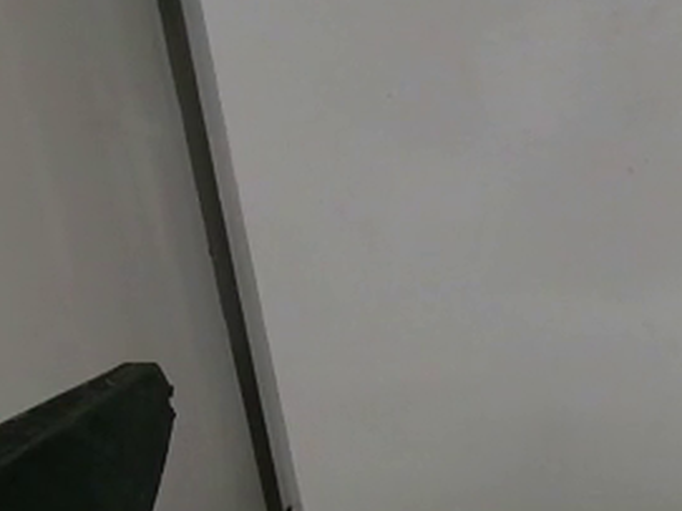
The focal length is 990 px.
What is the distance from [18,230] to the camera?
44.6 cm

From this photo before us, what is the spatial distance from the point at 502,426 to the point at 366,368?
6.3 cm

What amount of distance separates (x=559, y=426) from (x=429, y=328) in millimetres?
61

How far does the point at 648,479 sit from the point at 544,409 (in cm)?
4.2

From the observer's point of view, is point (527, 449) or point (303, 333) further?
point (303, 333)

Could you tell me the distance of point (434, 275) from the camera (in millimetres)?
352

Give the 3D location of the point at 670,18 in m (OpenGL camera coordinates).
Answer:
(0.098, 0.070, -0.282)

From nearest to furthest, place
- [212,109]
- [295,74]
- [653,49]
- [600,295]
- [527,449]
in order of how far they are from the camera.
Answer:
[653,49]
[600,295]
[527,449]
[295,74]
[212,109]

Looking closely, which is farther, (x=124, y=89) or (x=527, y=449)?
(x=124, y=89)

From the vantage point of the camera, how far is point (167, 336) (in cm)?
48.9

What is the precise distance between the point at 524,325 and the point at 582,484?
0.056m

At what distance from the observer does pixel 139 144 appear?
0.498 metres

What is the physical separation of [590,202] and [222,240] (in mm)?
242

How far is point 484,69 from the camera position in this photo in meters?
0.329

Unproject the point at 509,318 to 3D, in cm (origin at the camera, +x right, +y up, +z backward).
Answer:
(5.8, -2.1, -33.2)

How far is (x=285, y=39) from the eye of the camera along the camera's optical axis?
0.390 meters

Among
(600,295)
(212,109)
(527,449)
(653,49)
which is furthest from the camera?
(212,109)

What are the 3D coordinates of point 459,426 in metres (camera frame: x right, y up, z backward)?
(0.043, -0.062, -0.352)

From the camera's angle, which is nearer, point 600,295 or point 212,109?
point 600,295

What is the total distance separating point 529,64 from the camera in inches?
12.46

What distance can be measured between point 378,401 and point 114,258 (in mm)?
165

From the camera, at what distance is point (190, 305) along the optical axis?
0.501 metres

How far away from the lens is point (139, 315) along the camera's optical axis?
18.91 inches
